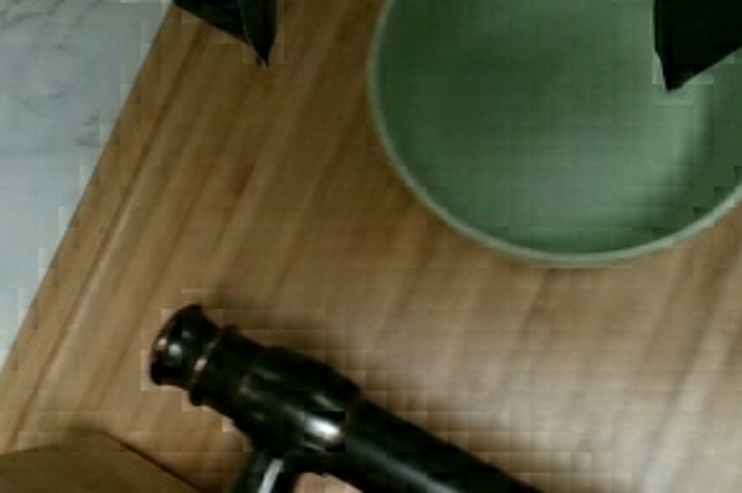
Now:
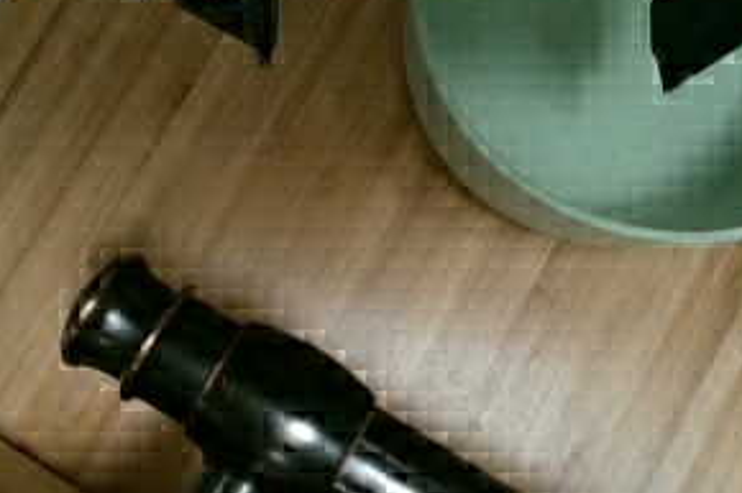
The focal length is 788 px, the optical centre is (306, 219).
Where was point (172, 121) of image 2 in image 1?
[239, 204]
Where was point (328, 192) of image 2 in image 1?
[360, 246]
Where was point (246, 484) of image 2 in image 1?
[276, 459]
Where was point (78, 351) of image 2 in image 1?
[158, 373]
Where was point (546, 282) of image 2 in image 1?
[542, 302]
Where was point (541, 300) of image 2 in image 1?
[540, 317]
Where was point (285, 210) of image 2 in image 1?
[328, 263]
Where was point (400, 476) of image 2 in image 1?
[380, 447]
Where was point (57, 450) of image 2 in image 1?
[177, 459]
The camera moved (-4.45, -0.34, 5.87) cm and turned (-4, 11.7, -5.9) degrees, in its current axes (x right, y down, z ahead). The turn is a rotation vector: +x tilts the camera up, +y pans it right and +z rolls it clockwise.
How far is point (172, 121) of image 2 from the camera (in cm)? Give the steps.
Same point in image 1: (239, 204)
Lens distortion: small
With the camera's turn undone = (239, 204) rotated by (4, -11.7, 5.9) degrees = (76, 131)
Shift in x = 76 - 172 = -96 px
Pixels from centre = 76 - 306 = -230 px
Depth = (focal length · move right - pixels from centre · move ahead) / shift = (788 · (-4.45) - (-230) · 5.87) / (-96) = (-3506.6 - (-1350.1)) / (-96) = -2156.5 / (-96) = 22.5 cm
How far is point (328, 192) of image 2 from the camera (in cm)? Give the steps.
Same point in image 1: (360, 246)
Lens distortion: small
With the camera's turn undone = (360, 246) rotated by (4, -11.7, 5.9) degrees = (198, 188)
Shift in x = 198 - 328 = -130 px
Pixels from centre = 198 - 306 = -108 px
Depth = (focal length · move right - pixels from centre · move ahead) / shift = (788 · (-4.45) - (-108) · 5.87) / (-130) = (-3506.6 - (-633.96)) / (-130) = -2872.64 / (-130) = 22.1 cm
